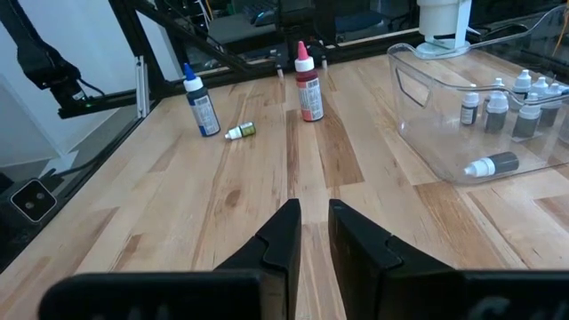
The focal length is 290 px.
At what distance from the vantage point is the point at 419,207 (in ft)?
0.897

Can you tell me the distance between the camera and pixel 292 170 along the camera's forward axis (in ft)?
1.197

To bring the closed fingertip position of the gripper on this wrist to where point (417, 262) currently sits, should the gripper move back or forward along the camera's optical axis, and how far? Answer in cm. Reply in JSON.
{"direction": "back", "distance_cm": 4.9}

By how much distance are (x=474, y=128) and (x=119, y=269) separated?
1.428ft

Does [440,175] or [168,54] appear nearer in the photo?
[440,175]

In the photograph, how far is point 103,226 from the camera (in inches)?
13.55

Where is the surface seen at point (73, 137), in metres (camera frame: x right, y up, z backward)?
(-1.869, 0.208, -2.498)

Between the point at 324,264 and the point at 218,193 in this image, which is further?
the point at 218,193

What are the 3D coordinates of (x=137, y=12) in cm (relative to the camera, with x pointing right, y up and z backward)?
(-34.5, 34.3, -65.8)

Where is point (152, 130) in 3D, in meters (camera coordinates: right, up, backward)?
(-0.271, 0.062, -0.580)

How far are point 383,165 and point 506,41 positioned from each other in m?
0.443

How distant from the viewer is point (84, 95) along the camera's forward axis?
0.790 m

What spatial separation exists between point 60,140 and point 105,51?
33.55 inches

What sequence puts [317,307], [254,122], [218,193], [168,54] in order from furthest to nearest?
[168,54] > [254,122] > [218,193] > [317,307]

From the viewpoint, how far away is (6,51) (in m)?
2.062

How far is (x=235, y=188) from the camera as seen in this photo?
35.5 centimetres

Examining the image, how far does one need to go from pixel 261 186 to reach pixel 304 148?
91mm

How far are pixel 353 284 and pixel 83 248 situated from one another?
35.0 centimetres

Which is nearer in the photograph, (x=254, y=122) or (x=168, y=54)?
(x=254, y=122)

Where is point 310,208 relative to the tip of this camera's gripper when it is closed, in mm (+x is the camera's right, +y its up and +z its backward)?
(15, -31, -192)

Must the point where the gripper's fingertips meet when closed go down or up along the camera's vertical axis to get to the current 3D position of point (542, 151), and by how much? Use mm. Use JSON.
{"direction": "up", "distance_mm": 29}

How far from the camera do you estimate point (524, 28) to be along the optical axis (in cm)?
54.0

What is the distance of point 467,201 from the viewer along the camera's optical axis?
0.880 feet

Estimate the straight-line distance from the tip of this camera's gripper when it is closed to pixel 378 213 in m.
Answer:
0.188

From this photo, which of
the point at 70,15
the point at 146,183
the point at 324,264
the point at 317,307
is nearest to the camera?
the point at 317,307

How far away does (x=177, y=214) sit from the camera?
33.5 cm

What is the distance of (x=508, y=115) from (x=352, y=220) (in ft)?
1.173
